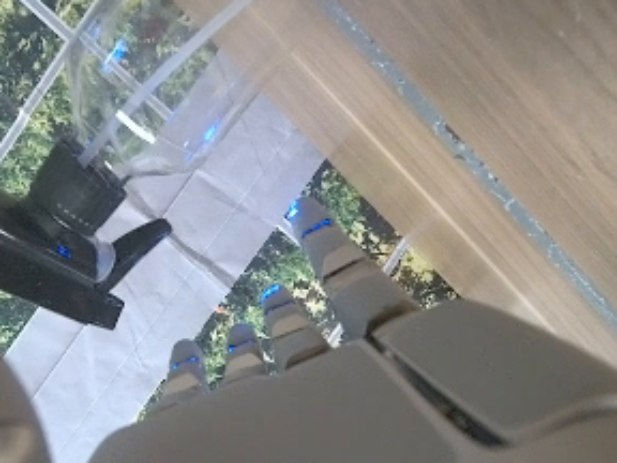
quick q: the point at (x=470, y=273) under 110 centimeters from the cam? yes
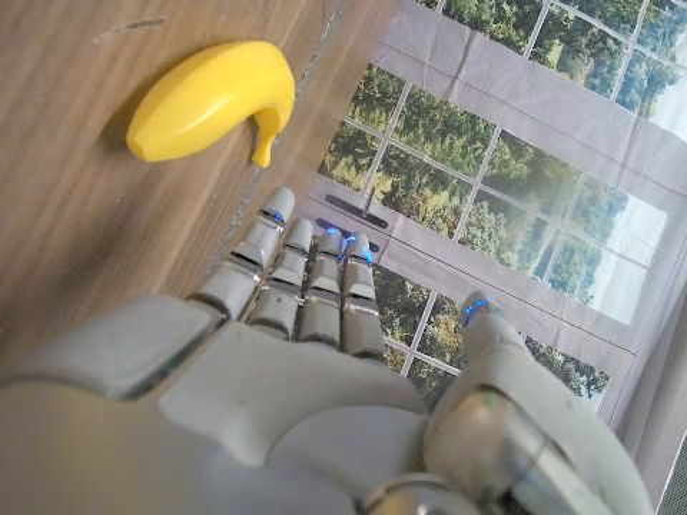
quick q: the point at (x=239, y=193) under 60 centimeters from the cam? yes
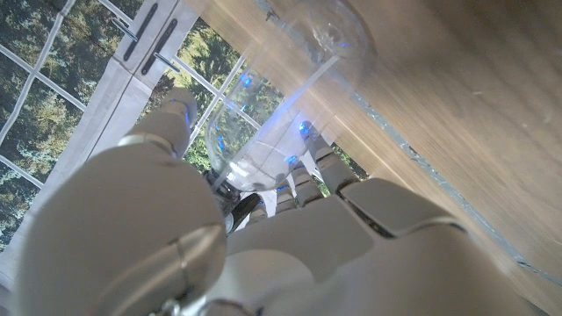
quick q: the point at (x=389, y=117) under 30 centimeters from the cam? yes
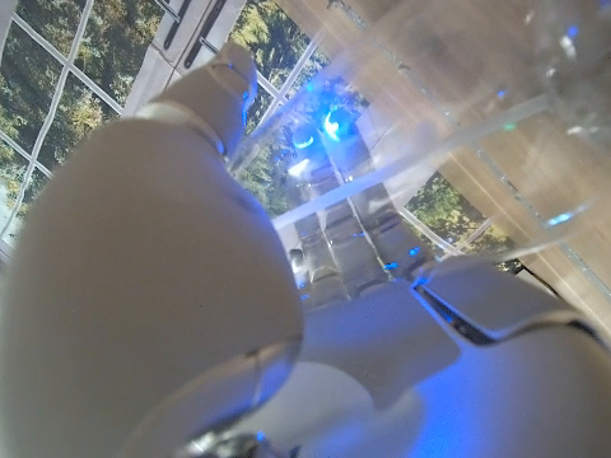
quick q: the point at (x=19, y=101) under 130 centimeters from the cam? yes
